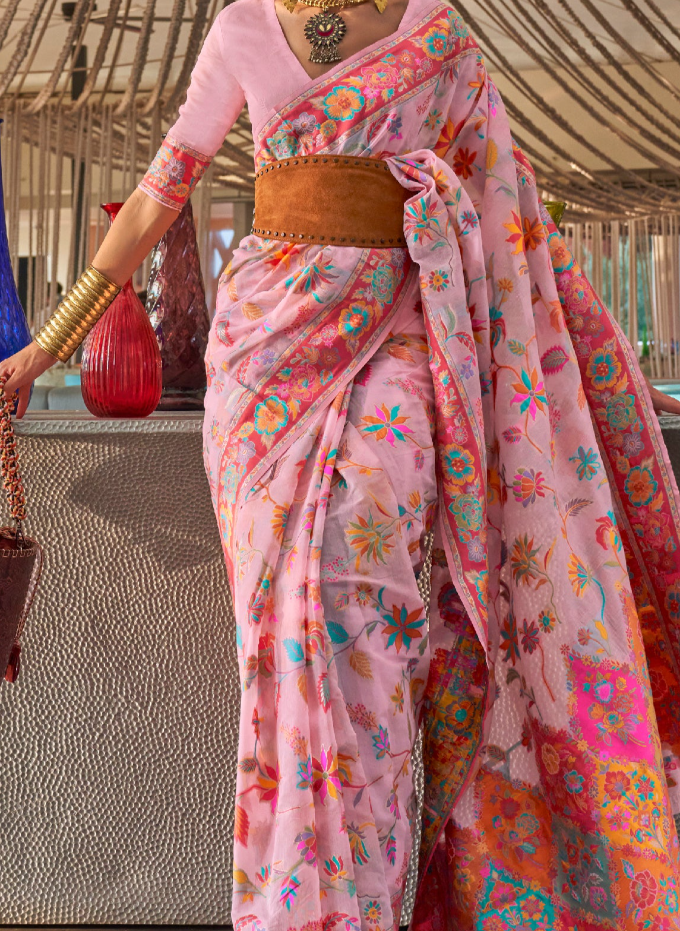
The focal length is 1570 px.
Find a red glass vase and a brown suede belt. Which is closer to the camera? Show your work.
Red glass vase: pixel (121, 357), depth ≈ 283.2 cm
Brown suede belt: pixel (331, 202), depth ≈ 242.4 cm
Compare the depths: 242.4 < 283.2
Closer: brown suede belt
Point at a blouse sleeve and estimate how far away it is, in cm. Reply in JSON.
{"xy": [196, 124], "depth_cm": 253.7}
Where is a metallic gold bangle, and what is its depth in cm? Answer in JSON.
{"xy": [76, 314], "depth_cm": 258.0}
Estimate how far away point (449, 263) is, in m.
2.423
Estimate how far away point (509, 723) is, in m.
2.564
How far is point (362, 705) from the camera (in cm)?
227.1
